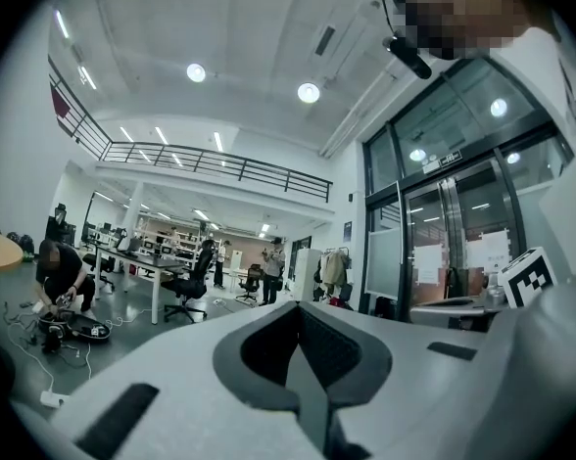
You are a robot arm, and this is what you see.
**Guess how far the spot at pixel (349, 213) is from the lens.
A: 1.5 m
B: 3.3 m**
B

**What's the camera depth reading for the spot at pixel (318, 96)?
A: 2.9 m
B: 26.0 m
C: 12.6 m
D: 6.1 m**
A

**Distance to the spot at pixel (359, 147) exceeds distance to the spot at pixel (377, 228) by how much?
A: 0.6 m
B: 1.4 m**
A

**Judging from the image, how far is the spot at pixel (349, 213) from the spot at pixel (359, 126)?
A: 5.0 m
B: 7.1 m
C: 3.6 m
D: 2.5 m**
D

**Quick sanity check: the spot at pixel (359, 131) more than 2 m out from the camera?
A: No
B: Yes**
B

